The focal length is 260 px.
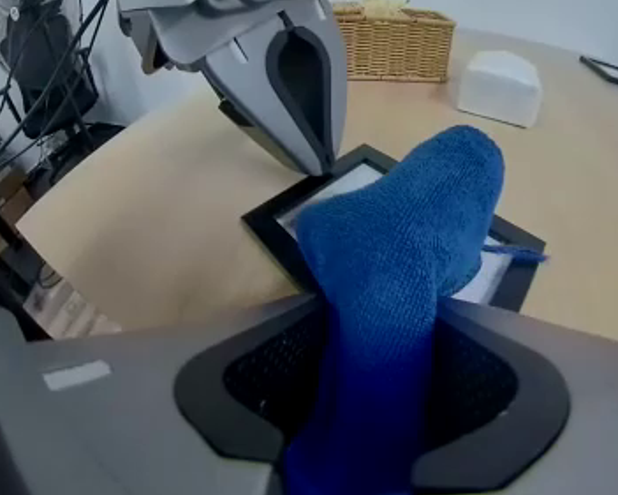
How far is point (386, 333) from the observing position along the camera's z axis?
8.3cm

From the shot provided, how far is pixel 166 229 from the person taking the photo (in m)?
0.18

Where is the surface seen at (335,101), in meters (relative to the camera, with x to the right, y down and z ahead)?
(0.014, -0.091, 0.150)

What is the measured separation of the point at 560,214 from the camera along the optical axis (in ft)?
0.46

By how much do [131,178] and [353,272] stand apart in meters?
0.23

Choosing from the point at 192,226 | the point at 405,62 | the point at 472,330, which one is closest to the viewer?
the point at 472,330

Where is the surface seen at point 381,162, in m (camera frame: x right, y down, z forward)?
(0.052, -0.061, 0.183)

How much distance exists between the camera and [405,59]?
10.85 inches

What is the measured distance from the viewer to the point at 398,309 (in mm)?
82

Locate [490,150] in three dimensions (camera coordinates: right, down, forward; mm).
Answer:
(76, -38, 89)

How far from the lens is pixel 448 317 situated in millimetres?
79

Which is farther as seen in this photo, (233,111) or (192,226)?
(192,226)

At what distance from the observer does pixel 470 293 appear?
0.12m

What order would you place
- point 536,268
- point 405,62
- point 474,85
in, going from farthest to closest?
point 405,62, point 474,85, point 536,268

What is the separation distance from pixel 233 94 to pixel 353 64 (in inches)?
10.50

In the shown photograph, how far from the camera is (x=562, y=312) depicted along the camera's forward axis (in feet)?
0.35

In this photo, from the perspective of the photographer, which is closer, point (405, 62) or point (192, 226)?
point (192, 226)

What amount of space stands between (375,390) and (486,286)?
0.08m

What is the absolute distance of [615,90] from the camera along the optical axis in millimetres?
252

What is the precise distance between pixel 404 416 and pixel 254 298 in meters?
0.09

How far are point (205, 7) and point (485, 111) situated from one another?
28.5 cm

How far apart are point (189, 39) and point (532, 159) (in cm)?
27.3
